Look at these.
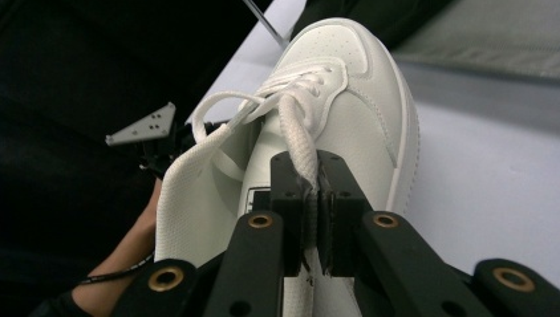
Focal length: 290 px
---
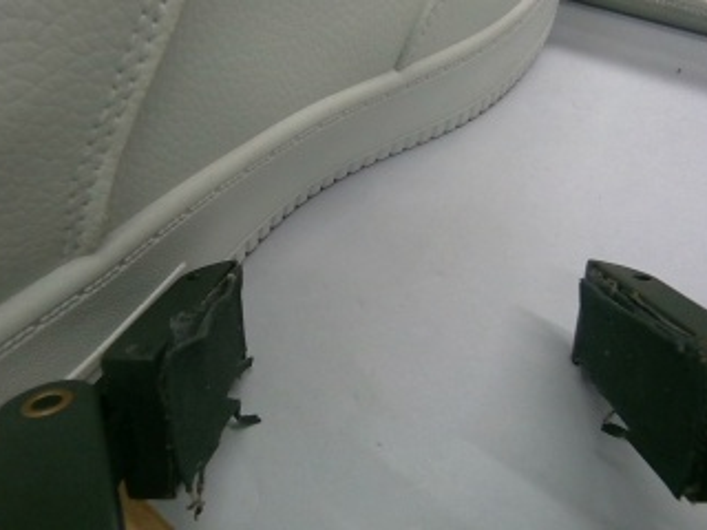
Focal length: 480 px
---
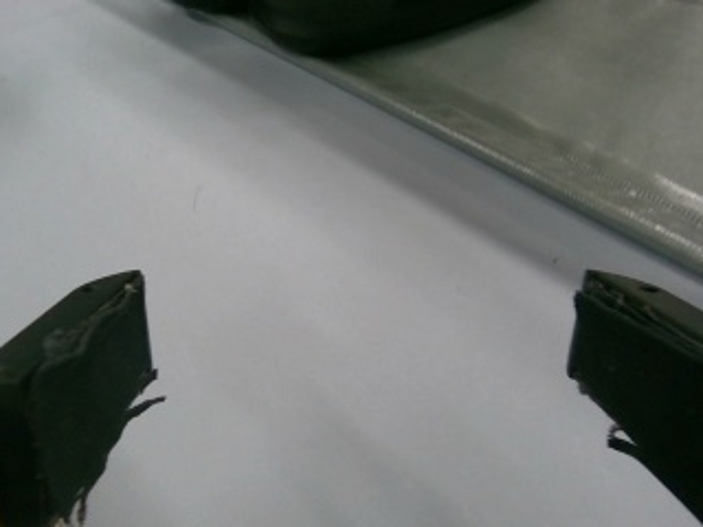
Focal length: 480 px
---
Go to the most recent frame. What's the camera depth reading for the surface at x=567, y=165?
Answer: 0.250 meters
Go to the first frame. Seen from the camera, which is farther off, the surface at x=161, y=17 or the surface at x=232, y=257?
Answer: the surface at x=161, y=17
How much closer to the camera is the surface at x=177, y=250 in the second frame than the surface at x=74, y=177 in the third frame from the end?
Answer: 1.087 meters
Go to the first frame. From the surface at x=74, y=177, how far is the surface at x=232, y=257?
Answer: 1.406 meters
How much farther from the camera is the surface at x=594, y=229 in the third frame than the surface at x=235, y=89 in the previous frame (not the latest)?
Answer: 0.138 meters
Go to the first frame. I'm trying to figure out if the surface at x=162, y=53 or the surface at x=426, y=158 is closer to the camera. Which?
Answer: the surface at x=426, y=158
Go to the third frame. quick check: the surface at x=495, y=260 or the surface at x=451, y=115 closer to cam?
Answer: the surface at x=495, y=260
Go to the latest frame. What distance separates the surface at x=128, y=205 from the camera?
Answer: 0.238 meters
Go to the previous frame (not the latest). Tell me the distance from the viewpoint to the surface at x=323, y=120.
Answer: 0.114 meters
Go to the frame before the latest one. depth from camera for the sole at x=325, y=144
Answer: 0.121 meters
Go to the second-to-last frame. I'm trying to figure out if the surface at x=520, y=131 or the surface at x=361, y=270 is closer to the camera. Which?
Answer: the surface at x=361, y=270
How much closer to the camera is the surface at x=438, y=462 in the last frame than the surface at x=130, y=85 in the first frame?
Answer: 1.023 meters
